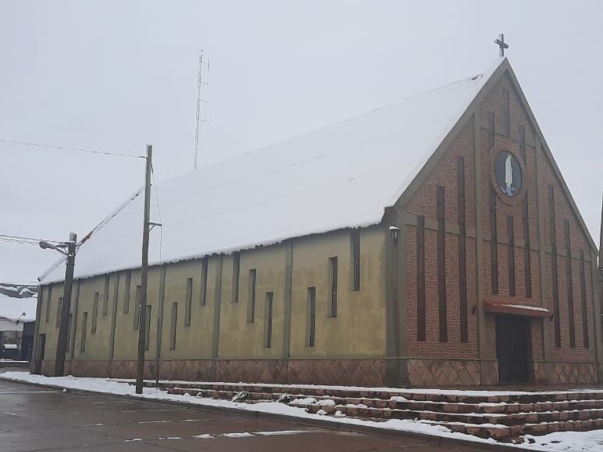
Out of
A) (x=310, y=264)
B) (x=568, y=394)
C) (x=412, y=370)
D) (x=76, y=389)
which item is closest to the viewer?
(x=568, y=394)

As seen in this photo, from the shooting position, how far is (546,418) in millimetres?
14367

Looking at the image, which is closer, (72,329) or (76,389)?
(76,389)

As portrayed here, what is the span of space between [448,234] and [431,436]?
9.92 m

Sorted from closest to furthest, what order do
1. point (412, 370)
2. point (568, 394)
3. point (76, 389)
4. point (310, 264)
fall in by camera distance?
point (568, 394) → point (412, 370) → point (310, 264) → point (76, 389)

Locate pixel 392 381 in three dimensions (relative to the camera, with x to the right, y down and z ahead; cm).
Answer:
(261, 444, 1931)

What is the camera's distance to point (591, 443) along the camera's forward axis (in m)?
12.1

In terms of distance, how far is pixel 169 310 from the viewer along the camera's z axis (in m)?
30.1

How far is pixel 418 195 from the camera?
21.2 m

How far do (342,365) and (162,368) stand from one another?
453 inches

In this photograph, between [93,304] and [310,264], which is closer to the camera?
[310,264]

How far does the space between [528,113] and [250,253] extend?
1222 centimetres

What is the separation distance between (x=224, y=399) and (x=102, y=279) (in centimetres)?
1632

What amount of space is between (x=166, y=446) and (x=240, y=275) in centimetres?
1478

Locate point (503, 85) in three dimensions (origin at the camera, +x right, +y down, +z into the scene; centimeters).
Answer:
(776, -539, 2568)

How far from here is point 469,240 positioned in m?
22.5

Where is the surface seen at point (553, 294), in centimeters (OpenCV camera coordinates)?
(959, 262, 2526)

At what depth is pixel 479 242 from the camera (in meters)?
22.7

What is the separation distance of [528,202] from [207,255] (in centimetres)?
1283

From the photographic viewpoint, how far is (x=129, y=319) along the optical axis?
3291cm

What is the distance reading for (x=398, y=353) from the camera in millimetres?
19469

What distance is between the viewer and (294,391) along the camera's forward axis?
19875mm

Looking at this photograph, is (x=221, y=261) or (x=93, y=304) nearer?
(x=221, y=261)
